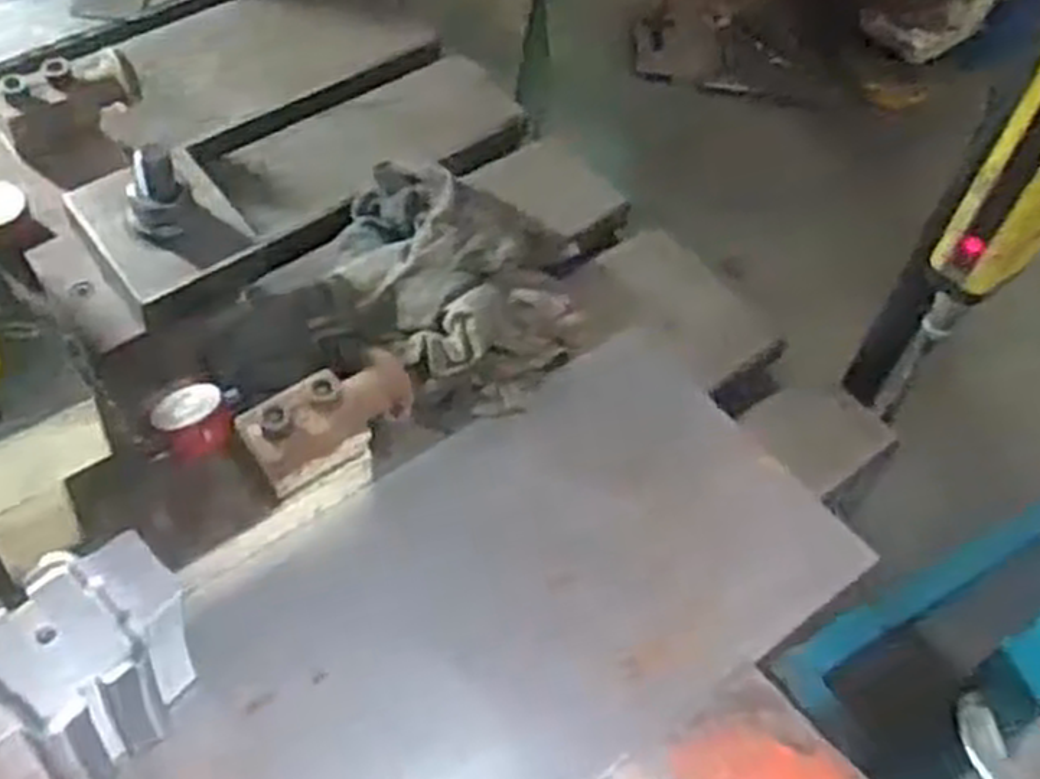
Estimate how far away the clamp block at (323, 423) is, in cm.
60.9
